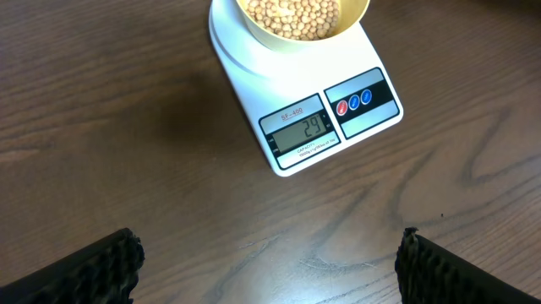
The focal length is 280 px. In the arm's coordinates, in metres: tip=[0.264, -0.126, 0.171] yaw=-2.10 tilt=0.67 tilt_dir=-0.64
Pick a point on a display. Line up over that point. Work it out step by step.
Display: at (303, 131)
Where the gripper would land: (256, 223)
Offset right in the picture: about 0.043 m
Offset up in the picture: about 0.089 m
Picture right, in the arm's axes = (cos(yaw), sin(yaw)) = (cos(-2.10), sin(-2.10)) = (-0.505, -0.863)
Picture up, in the arm's axes = (-sin(yaw), cos(yaw)) = (0.863, -0.505)
Move = offset right * picture right + offset up * picture up = 0.043 * (-0.505, -0.863) + 0.089 * (0.863, -0.505) = (0.055, -0.082) m
New position = tip + move = (0.264, -0.126) + (0.055, -0.082) = (0.319, -0.208) m
Distance to move = sqrt(0.055^2 + (-0.082)^2) = 0.099 m
Lined up before the move (within 0.02 m)? 0.099 >= 0.02, so no
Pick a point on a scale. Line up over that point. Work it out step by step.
Scale: at (316, 93)
Where the gripper would land: (256, 223)
Offset right in the picture: about 0.058 m
Offset up in the picture: about 0.127 m
Picture right, in the arm's axes = (cos(yaw), sin(yaw)) = (cos(-2.10), sin(-2.10)) = (-0.505, -0.863)
Picture up, in the arm's axes = (-sin(yaw), cos(yaw)) = (0.863, -0.505)
Move = offset right * picture right + offset up * picture up = 0.058 * (-0.505, -0.863) + 0.127 * (0.863, -0.505) = (0.080, -0.114) m
New position = tip + move = (0.264, -0.126) + (0.080, -0.114) = (0.344, -0.240) m
Distance to move = sqrt(0.080^2 + (-0.114)^2) = 0.139 m
Lined up before the move (within 0.02 m)? 0.139 >= 0.02, so no
